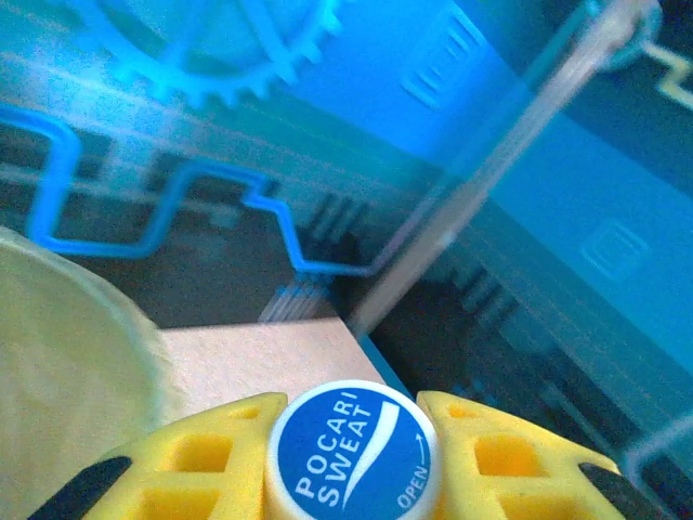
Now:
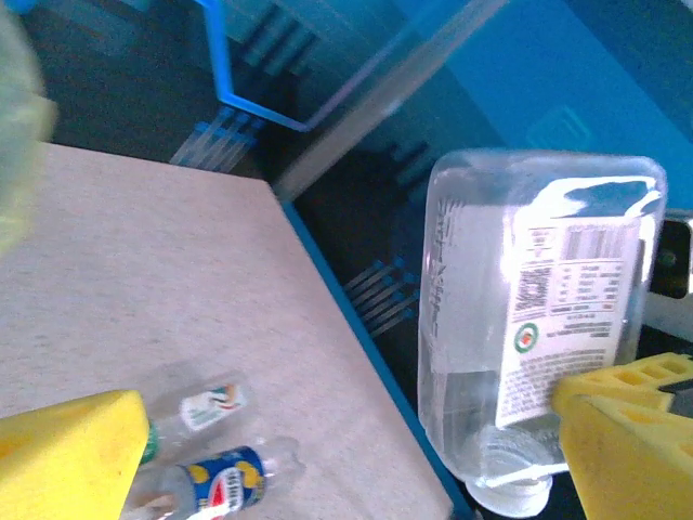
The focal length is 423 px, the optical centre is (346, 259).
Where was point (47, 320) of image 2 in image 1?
hidden
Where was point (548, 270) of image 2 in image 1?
moved
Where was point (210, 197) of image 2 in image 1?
[293, 348]
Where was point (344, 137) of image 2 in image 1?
[407, 271]
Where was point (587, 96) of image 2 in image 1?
[633, 209]
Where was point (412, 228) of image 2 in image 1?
[485, 350]
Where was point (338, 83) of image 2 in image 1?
[393, 231]
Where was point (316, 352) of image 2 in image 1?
hidden
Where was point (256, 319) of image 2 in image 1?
hidden
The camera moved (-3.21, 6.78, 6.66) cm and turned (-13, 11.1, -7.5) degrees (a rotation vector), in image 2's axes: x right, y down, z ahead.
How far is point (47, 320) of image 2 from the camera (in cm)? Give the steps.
In image 1: hidden, so can't triangulate
Depth: about 39.4 cm
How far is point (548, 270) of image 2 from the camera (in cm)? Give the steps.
In image 1: it moved, so can't triangulate
Depth: about 16.1 cm
